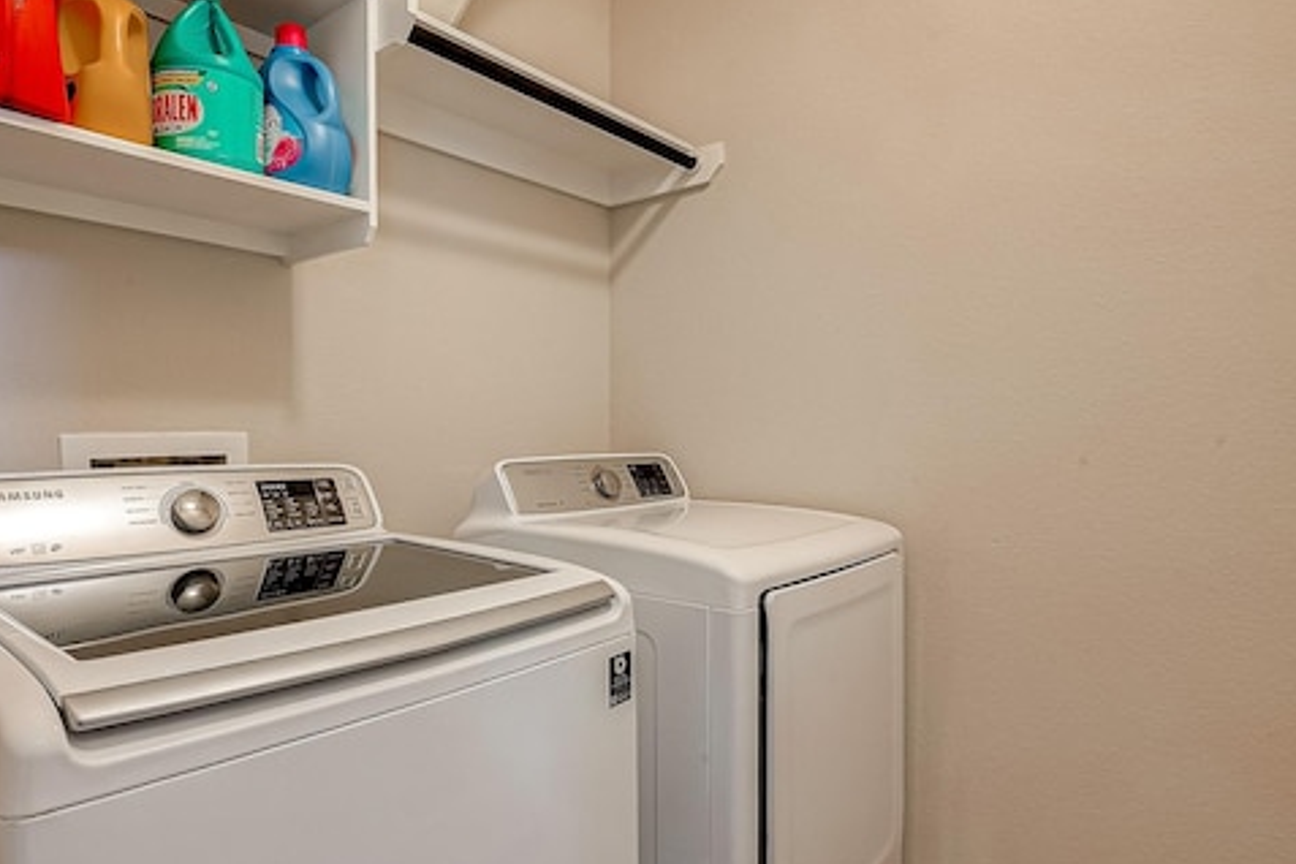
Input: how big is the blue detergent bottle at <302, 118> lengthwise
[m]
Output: 0.26
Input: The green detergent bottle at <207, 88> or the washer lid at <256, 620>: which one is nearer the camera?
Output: washer lid
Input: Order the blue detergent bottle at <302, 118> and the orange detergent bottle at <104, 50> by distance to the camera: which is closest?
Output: orange detergent bottle
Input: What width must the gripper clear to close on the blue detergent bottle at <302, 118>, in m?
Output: 0.12
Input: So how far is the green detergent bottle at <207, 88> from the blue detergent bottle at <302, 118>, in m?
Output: 0.15
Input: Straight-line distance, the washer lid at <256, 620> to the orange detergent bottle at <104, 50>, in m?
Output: 0.80
